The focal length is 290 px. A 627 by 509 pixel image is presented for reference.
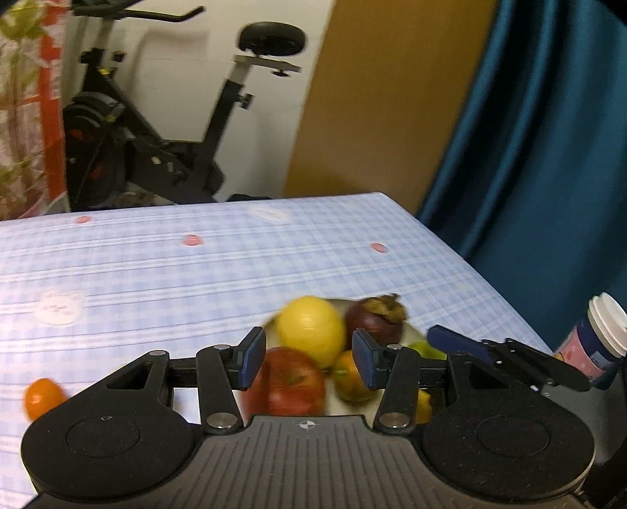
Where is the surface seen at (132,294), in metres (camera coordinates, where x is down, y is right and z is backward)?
(0.030, -0.177, -0.256)

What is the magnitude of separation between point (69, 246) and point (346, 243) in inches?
14.94

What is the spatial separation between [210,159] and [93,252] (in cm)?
70.9

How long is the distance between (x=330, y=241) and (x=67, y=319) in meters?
0.342

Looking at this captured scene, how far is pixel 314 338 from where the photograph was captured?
213mm

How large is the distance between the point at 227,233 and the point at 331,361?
0.227m

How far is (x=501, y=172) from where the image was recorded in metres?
0.465

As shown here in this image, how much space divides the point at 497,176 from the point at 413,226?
0.210 metres

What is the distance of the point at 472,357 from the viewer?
0.086 meters

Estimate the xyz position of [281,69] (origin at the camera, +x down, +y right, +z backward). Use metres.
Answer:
(-0.572, -0.078, -0.722)

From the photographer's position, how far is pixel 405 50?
0.421 m

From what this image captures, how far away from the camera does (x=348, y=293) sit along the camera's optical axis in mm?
334

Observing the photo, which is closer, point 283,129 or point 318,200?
point 318,200

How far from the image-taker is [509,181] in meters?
0.454

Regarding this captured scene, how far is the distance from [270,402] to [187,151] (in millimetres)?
952

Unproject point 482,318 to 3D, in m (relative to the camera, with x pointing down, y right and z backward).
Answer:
(0.076, 0.246, -0.355)

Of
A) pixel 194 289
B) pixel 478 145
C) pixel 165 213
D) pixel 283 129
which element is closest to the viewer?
pixel 194 289

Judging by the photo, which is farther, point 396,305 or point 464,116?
point 464,116

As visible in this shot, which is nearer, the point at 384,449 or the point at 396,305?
the point at 384,449

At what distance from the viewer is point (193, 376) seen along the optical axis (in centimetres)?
8.9

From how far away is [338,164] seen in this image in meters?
0.586

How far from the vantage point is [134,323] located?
0.763 feet

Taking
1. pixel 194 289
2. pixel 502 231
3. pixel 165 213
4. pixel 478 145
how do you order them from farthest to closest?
pixel 478 145
pixel 502 231
pixel 165 213
pixel 194 289
